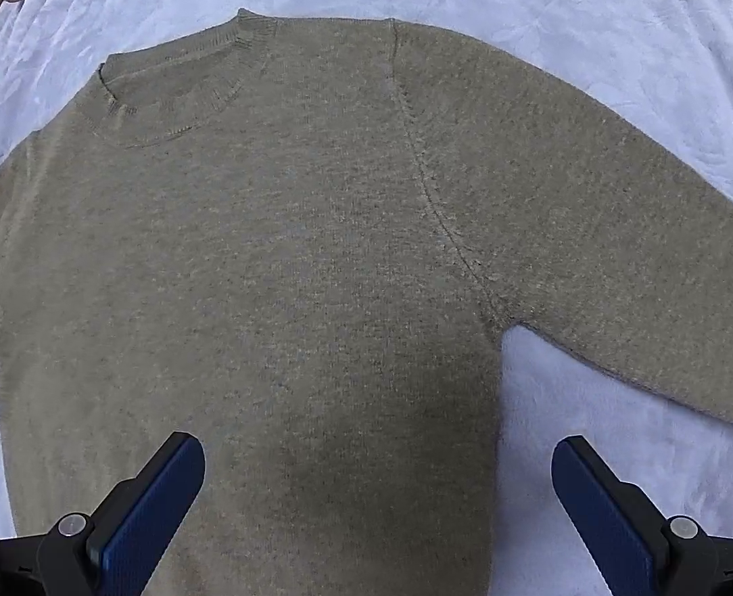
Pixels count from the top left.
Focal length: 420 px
### Is the spot at <129, 136> located more distant from the camera compared to the spot at <516, 291>? Write 1 for yes and 0 for no.
1

### Camera-to-spot at <299, 461> range?
21.3cm

### Which is the more distant of the spot at <512, 525> and the spot at <95, 294>?
the spot at <95, 294>

